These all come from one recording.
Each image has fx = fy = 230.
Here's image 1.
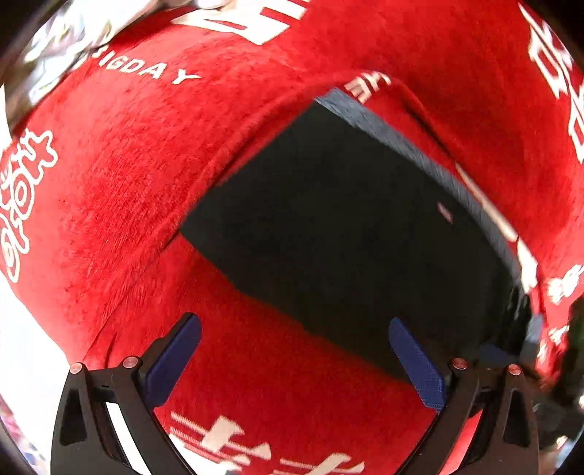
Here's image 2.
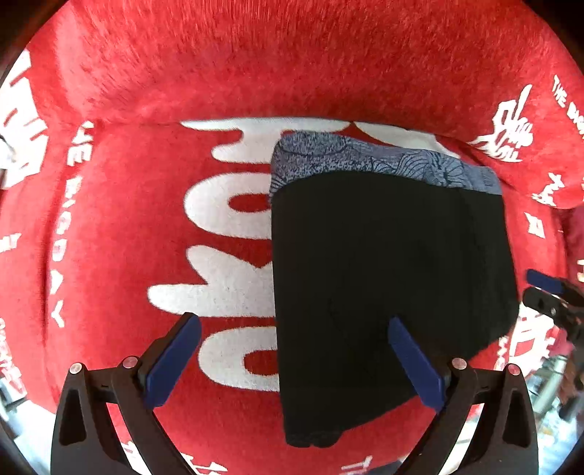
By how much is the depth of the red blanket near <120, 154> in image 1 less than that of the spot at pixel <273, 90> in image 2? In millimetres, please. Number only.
43
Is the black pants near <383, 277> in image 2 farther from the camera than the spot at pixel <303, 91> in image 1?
no
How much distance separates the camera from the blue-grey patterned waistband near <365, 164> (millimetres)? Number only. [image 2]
135
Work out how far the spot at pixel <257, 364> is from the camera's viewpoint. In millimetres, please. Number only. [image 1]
144
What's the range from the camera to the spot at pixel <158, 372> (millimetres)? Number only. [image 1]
65
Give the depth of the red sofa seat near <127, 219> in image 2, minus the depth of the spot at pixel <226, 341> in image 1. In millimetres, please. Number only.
35
